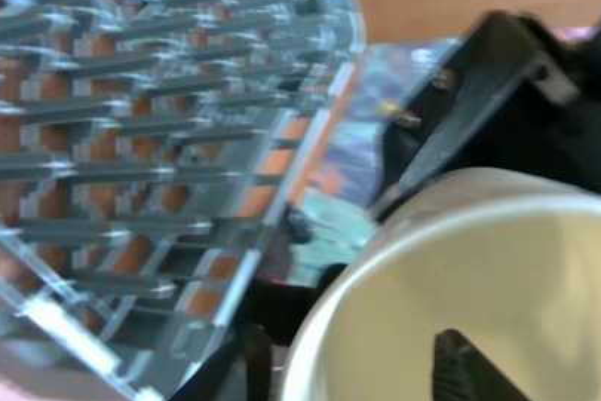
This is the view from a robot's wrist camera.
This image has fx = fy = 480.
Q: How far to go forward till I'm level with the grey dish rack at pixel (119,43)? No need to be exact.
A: 31 cm.
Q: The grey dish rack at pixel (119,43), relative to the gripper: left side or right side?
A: Left!
